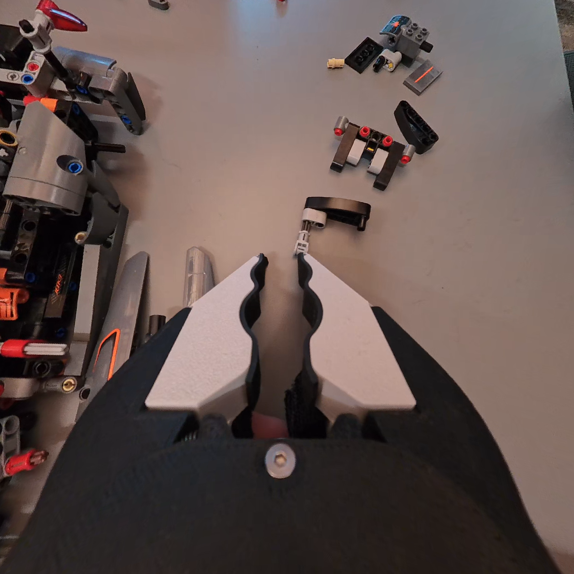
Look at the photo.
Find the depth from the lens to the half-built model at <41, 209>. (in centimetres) 10.8 centimetres
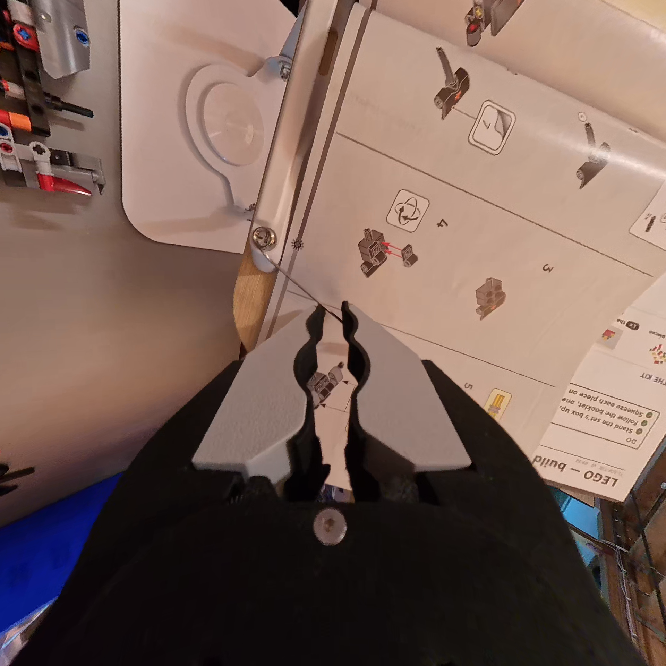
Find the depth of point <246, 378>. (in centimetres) 8.6 centimetres
